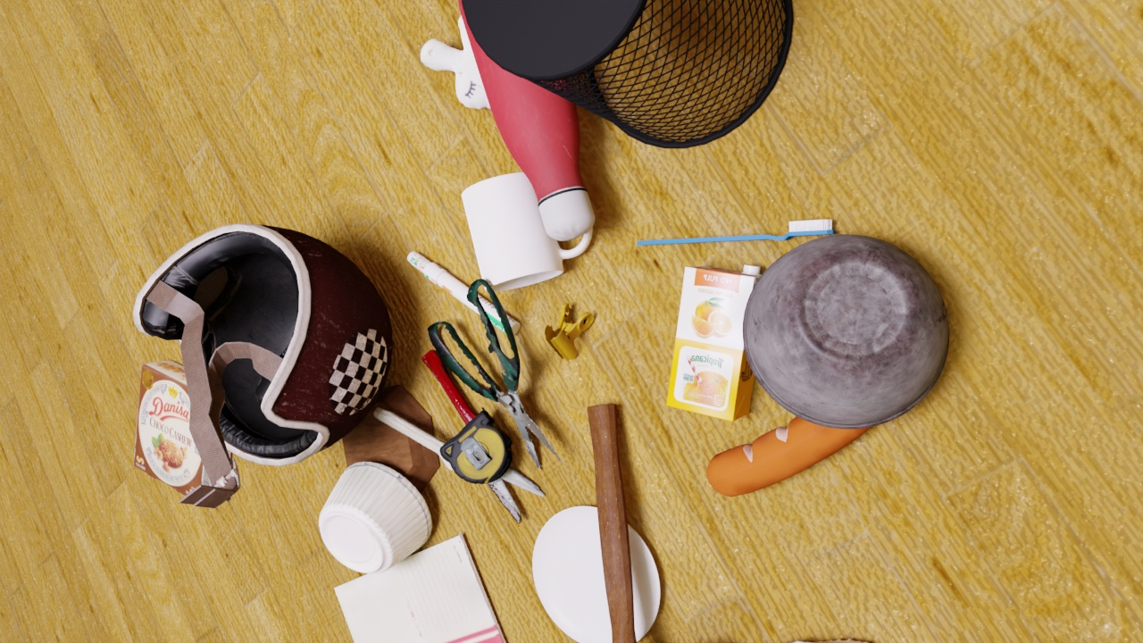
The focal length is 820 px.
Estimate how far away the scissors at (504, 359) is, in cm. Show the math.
Opposite edges: (477, 280), (541, 466)
Real size across the line of sight: about 19.0 cm
Apparent size = sqrt((541 - 477)^2 + (466 - 280)^2) = 197 px
Distance = focal length * real size / apparent size = 820 * 19.0 / 197 = 79.1 cm
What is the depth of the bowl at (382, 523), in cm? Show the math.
Opposite edges: (318, 517), (432, 517)
Real size across the line of sight: about 11.8 cm
Apparent size = 432 - 318 = 114 px
Distance = focal length * real size / apparent size = 820 * 11.8 / 114 = 84.9 cm
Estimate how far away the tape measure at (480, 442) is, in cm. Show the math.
Opposite edges: (456, 474), (504, 432)
Real size across the line of sight: about 6.1 cm
Apparent size = sqrt((504 - 456)^2 + (474 - 432)^2) = 64 px
Distance = focal length * real size / apparent size = 820 * 6.1 / 64 = 78.2 cm
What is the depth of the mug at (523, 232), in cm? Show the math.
Opposite edges: (467, 222), (593, 222)
Real size across the line of sight: about 11.4 cm
Apparent size = 593 - 467 = 126 px
Distance = focal length * real size / apparent size = 820 * 11.4 / 126 = 74.2 cm
